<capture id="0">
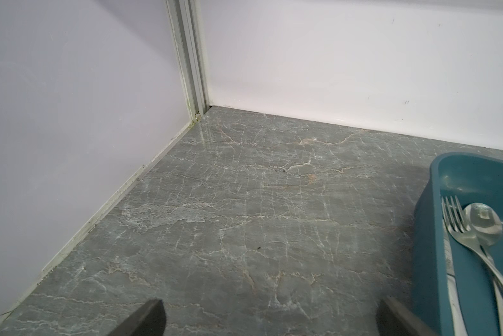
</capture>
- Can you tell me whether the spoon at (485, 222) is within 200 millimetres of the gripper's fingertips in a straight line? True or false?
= false
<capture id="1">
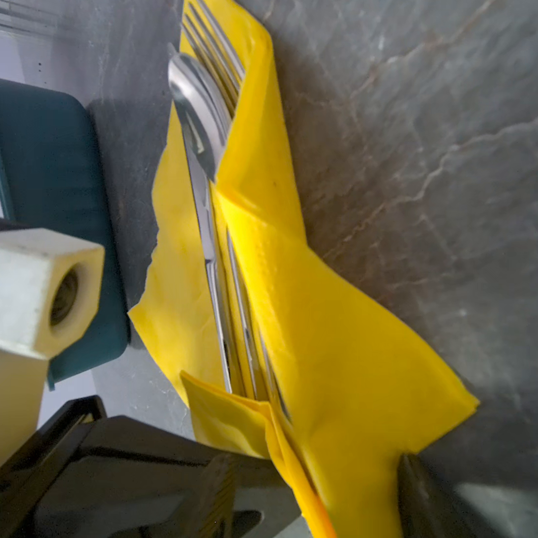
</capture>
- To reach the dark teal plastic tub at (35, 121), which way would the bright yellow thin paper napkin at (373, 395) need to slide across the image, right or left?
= left
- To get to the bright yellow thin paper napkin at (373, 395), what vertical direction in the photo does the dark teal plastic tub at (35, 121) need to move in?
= down
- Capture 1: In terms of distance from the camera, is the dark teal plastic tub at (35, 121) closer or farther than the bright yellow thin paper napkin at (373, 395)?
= farther
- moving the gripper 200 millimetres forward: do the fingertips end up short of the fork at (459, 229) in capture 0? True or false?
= false
